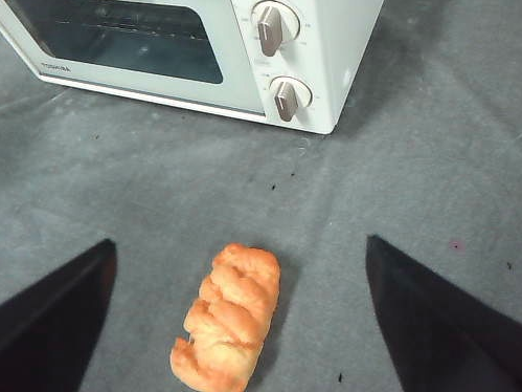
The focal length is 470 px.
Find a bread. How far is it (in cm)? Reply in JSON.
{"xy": [226, 313], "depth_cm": 33.3}
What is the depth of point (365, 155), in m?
0.425
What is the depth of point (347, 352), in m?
0.333
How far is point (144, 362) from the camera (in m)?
0.362
